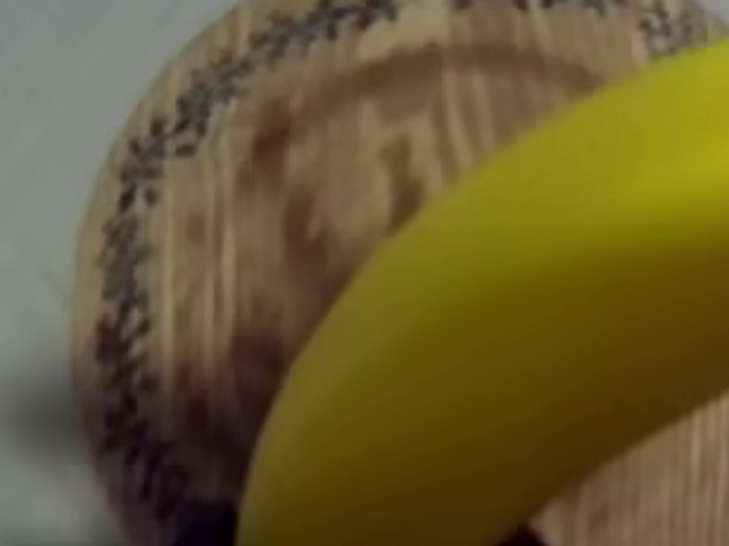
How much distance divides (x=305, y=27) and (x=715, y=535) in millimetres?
258

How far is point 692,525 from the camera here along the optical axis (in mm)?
331

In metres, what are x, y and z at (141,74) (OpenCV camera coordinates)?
(-0.095, -0.085, 0.379)

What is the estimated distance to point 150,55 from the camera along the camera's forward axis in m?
0.379

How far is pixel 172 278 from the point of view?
1.180 ft

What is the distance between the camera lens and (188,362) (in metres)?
0.358

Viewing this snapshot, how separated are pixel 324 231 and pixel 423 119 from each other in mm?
58

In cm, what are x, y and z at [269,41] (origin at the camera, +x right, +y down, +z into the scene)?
(-3.7, -9.2, 35.6)

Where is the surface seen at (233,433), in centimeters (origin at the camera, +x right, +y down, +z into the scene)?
(-5.1, 6.3, 35.5)

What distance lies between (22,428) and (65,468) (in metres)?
0.026

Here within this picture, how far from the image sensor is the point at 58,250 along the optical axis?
1.250ft

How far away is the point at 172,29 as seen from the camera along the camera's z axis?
37.8cm

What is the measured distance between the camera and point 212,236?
35.8 centimetres

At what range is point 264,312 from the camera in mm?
354

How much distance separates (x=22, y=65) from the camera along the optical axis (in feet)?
1.260

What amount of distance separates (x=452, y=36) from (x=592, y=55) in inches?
2.19

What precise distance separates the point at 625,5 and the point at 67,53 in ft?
0.781
